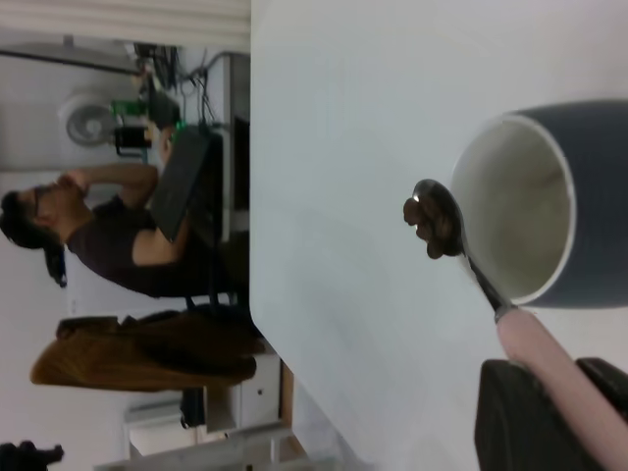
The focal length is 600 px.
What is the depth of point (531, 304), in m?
0.238
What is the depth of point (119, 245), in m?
1.824
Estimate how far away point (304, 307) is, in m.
0.702
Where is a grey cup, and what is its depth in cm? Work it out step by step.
Position in the image: (549, 200)
Edges: (538, 107), (538, 307)
Apparent size = 307 - 107 = 200 px
True size ~ 8.0 cm
Depth = focal length * true size / apparent size = 600 * 8.0 / 200 = 24.0 cm
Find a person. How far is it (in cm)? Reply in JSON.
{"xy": [109, 236], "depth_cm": 185.0}
